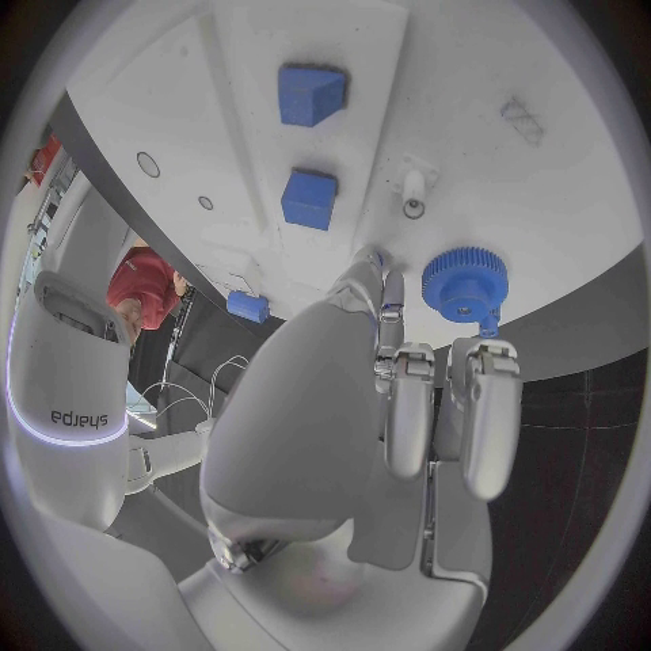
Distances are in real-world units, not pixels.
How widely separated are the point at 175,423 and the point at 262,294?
1435 millimetres

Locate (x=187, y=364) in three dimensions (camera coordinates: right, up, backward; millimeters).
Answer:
(-1139, -258, -1216)

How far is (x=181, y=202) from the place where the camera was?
10.6 centimetres

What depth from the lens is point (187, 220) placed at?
127mm

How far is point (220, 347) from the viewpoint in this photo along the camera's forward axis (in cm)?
125.2

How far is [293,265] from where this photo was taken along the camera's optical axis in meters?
0.15

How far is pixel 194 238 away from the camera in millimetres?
156

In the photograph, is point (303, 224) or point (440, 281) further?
point (440, 281)

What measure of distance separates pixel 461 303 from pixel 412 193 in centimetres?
6.8

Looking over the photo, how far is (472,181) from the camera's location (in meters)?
0.06

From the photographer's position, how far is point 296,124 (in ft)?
0.13

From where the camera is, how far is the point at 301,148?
0.06 metres

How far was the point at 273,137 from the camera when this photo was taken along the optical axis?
0.06 metres

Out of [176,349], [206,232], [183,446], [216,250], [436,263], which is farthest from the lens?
[176,349]

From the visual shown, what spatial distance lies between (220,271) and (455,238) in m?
0.21

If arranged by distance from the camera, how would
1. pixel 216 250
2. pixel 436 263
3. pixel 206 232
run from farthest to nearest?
pixel 216 250 > pixel 206 232 > pixel 436 263

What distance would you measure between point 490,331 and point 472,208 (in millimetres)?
88

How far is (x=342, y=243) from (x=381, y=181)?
42mm

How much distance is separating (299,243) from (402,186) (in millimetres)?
75

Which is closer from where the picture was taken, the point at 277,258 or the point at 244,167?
the point at 244,167

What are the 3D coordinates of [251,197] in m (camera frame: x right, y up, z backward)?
(-0.046, 0.062, -0.095)

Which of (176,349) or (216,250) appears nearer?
(216,250)

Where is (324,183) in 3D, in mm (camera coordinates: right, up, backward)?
(-1, 50, -72)
